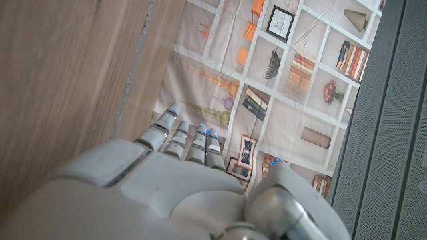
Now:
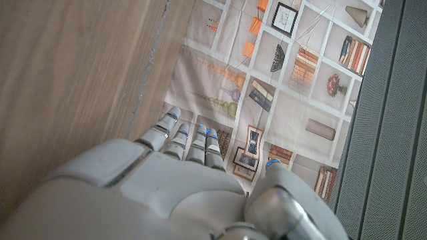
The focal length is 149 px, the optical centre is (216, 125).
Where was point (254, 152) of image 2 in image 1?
[247, 162]
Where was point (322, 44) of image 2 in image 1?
[319, 49]
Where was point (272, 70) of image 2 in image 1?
[267, 77]
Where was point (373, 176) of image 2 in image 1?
[368, 179]
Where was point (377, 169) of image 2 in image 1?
[372, 172]
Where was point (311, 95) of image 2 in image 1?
[306, 103]
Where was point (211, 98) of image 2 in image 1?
[203, 107]
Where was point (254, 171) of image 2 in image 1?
[247, 180]
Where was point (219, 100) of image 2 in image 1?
[211, 109]
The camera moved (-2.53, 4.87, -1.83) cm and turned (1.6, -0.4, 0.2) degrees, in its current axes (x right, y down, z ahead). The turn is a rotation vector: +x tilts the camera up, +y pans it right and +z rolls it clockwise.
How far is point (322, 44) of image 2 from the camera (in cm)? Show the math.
Same point in image 1: (319, 49)
Lens distortion: small, but non-square pixels can throw off triangulation
Depth by eye ~ 64.4 cm
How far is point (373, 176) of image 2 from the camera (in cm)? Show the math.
Same point in image 1: (368, 179)
Lens distortion: small
With the camera's turn undone = (368, 179) rotated by (-1.6, 0.4, -0.2) degrees = (372, 184)
Disparity in y = 184 - 176 = 8 px, too small to triangulate
Depth by eye ~ 106.7 cm
